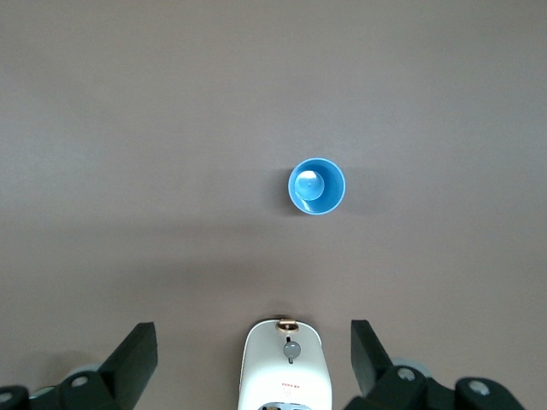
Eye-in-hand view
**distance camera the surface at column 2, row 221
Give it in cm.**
59.0

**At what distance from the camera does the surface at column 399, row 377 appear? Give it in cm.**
10.2

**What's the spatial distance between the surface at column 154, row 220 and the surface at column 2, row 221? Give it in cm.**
27.5

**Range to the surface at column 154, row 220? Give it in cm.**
58.9

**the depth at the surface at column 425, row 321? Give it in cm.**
60.3

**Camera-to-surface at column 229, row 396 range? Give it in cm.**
61.8

